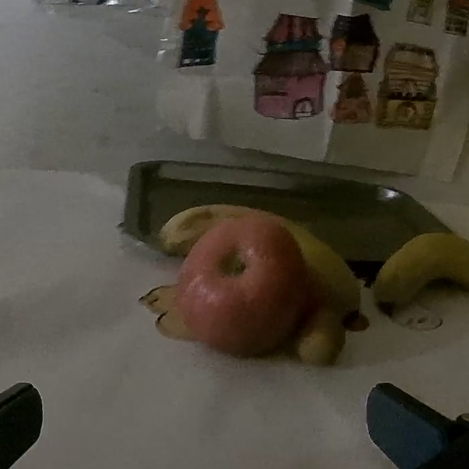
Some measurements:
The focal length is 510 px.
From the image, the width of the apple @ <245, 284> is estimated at 6.4 centimeters.
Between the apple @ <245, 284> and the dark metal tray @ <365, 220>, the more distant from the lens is the dark metal tray.
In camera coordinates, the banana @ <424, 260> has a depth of 33.4 centimeters.
